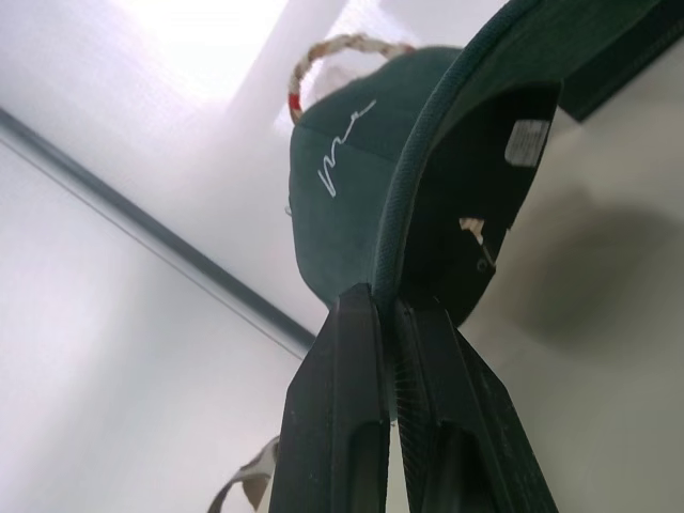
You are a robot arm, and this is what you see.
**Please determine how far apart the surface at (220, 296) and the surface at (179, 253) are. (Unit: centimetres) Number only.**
12.8

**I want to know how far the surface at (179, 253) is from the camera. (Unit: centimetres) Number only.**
90.2

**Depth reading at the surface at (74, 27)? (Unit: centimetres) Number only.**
70.3

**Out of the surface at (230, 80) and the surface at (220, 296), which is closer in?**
surface at (230, 80)

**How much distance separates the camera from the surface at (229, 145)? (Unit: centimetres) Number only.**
76.7

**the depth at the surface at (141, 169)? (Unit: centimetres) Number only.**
83.9

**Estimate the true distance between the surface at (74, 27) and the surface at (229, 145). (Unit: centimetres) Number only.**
31.8

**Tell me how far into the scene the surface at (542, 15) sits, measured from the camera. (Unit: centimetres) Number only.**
8.5

